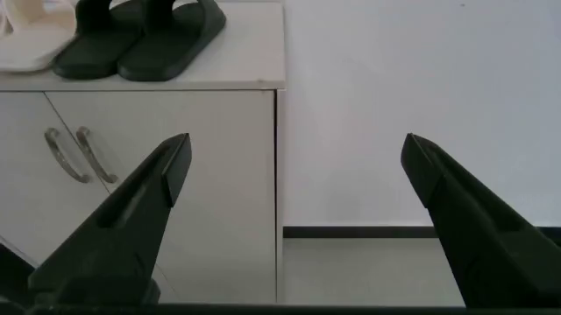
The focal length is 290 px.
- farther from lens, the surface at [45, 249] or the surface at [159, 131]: The surface at [45, 249].
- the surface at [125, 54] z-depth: 37.1 cm.
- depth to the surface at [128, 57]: 36.5 cm.
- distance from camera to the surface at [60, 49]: 38.7 cm.
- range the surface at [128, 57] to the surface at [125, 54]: 1.1 cm.
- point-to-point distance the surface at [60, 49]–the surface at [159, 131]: 17.6 cm.
